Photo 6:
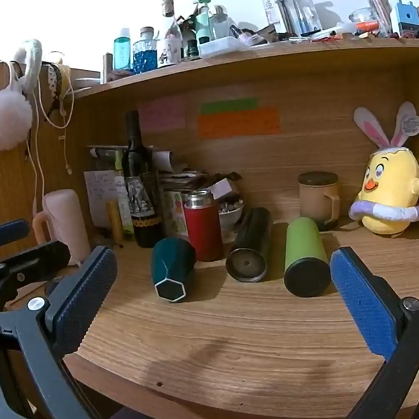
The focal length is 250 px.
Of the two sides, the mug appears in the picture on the left.
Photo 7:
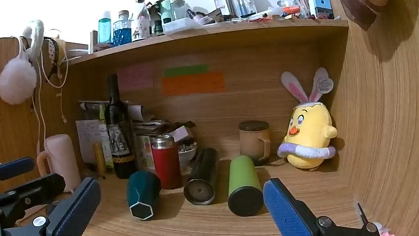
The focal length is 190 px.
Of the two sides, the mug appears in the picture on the left.
